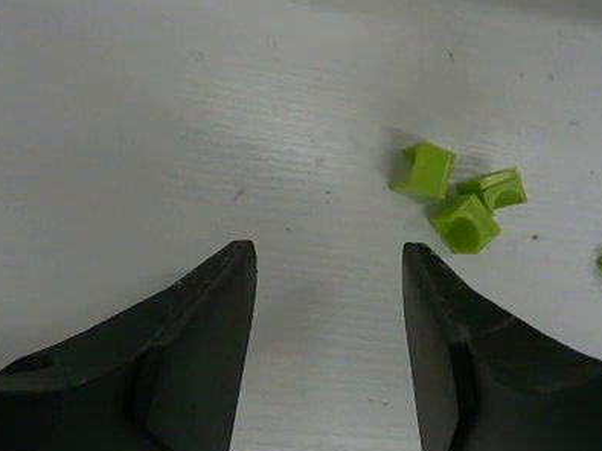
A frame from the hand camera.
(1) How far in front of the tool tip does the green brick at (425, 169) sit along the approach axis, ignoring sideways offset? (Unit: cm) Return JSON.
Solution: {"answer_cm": 4.5}
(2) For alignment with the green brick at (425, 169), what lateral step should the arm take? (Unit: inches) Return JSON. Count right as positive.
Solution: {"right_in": 1.1}
